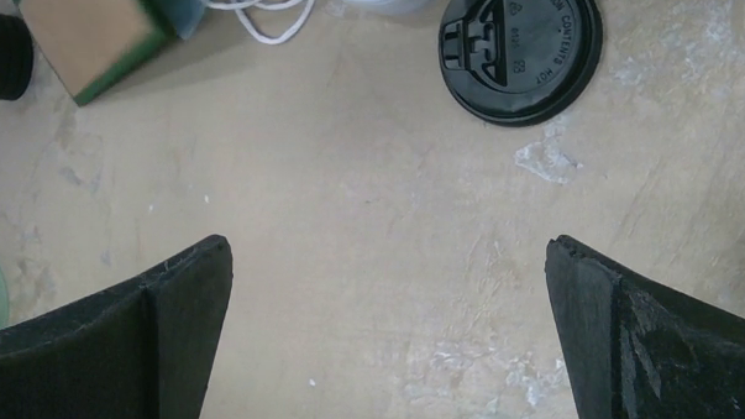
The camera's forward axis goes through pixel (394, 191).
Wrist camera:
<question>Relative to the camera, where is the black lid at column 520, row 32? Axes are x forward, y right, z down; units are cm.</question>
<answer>(28.2, 6.7, -8.3)</answer>
